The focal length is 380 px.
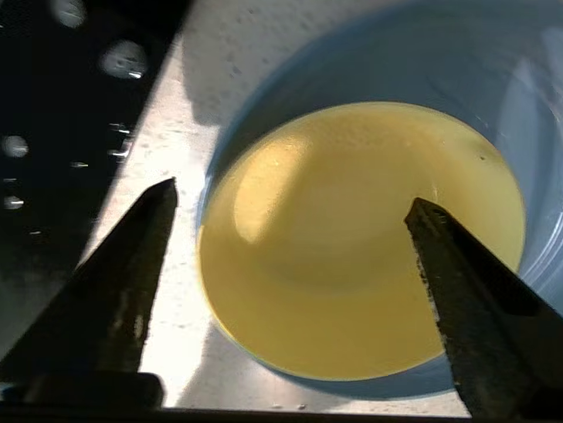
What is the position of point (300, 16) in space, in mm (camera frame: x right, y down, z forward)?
(7, -78, 155)

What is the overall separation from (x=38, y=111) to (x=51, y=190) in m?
0.037

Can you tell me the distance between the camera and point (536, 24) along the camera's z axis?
0.148m

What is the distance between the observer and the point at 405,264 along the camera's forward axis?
0.168 m

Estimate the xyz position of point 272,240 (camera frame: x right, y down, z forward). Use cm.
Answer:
(-0.4, 1.3, 16.8)

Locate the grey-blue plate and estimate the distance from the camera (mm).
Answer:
(556, 118), 173 mm

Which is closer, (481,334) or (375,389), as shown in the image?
(481,334)

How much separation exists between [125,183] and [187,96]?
0.173 feet

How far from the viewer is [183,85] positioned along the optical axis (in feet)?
0.539

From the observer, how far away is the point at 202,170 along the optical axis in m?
0.183

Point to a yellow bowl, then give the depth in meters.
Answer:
(350,247), 0.172 meters

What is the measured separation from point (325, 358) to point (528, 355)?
9.5cm

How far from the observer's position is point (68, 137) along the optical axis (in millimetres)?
165

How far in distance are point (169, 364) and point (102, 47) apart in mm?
185

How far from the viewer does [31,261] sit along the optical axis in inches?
7.46

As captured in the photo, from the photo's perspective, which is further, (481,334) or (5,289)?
(5,289)

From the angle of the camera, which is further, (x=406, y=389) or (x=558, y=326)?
(x=406, y=389)

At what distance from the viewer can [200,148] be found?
7.00 inches

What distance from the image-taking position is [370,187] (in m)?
0.163
